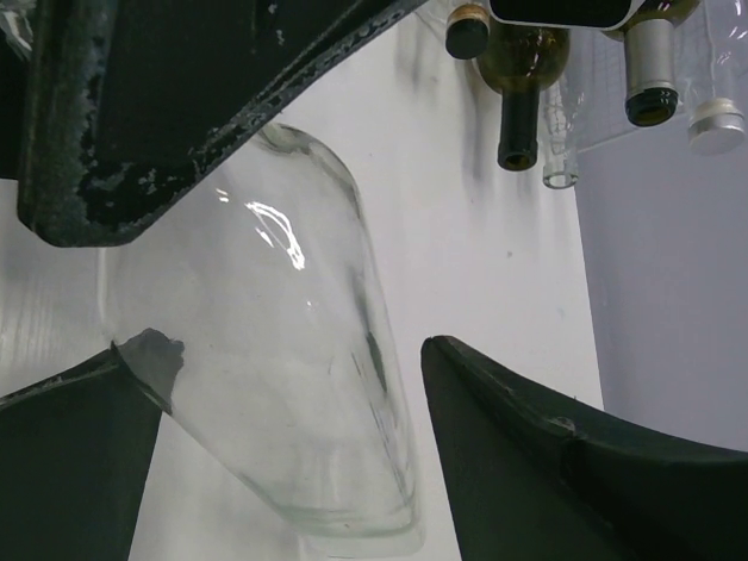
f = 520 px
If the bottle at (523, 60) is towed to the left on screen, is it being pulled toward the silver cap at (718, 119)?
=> no
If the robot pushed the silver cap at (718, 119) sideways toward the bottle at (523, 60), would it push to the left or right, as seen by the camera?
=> left
